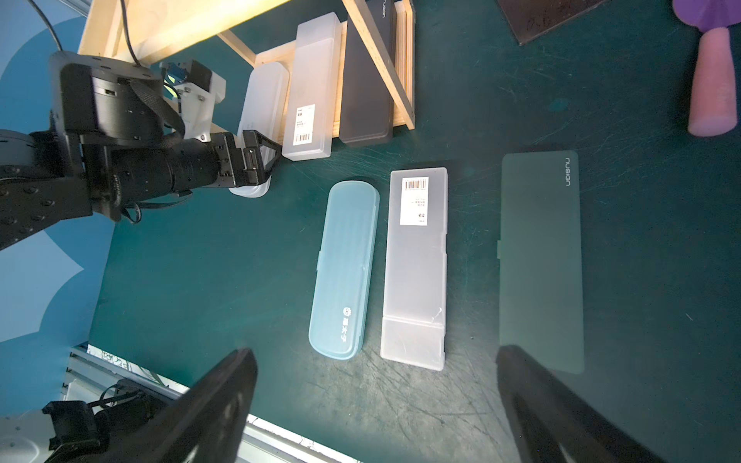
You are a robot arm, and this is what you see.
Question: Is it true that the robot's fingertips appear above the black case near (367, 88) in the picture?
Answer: No.

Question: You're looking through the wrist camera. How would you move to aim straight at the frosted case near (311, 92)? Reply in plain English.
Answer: Shift it 91 millimeters left and 73 millimeters up.

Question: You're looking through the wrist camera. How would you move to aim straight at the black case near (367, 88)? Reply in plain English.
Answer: Shift it 7 millimeters left and 78 millimeters up.

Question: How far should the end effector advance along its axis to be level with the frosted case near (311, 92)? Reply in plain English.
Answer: The frosted case near (311, 92) is 362 millimeters ahead.

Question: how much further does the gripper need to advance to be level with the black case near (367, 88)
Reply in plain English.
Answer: Looks like 327 millimeters.

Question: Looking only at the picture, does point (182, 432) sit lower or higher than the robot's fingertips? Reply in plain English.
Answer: Point (182, 432) is lower in the picture.

